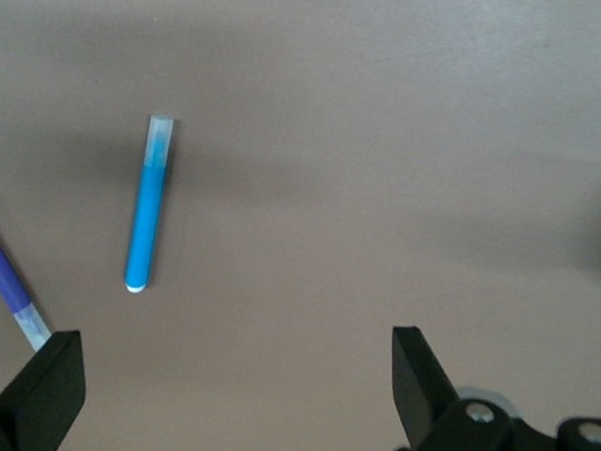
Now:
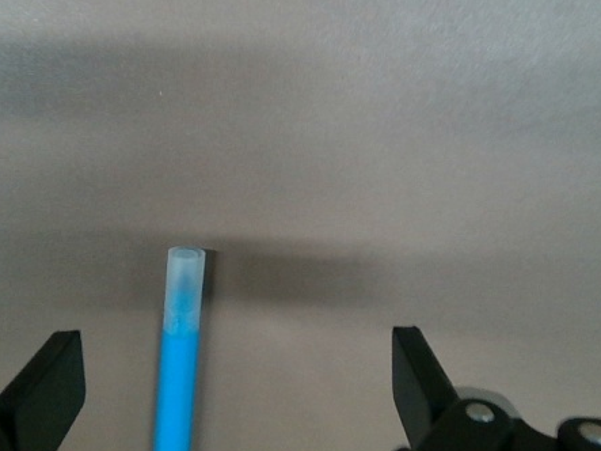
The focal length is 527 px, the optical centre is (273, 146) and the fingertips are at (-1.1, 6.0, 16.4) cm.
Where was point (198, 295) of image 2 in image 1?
[166, 145]
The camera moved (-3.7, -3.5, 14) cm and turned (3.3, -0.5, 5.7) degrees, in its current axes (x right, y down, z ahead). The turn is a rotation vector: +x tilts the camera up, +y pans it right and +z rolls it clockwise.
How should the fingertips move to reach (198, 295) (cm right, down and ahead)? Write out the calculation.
In image 1: (166, 145)
Lens distortion: small
Without the rotation = (166, 145) rotated by (-3.3, 0.5, -5.7) degrees = (172, 186)
Disparity in y = 186 - 295 = -109 px
Pixels from centre = 186 - 146 = 40 px
Depth = (focal length * move down - pixels from centre * move ahead) / disparity = (527 * (-3.5) - 40 * 14) / (-109) = (-1844.5 - 560) / (-109) = -2404.5 / (-109) = 22.1 cm
Right of the camera = (x - centre x) * depth / focal length = (198 - 273) * 22.1 / 527 = -3.1 cm
Down from the camera = (y - centre y) * depth / focal length = (295 - 146) * 22.1 / 527 = 6.2 cm
Offset = (right, down, depth) - fingertips = (-3.1, 6.2, 22.1) - (-1.1, 6.0, 16.4) = (-2.0, 0.2, 5.7) cm
Between the fingers? no
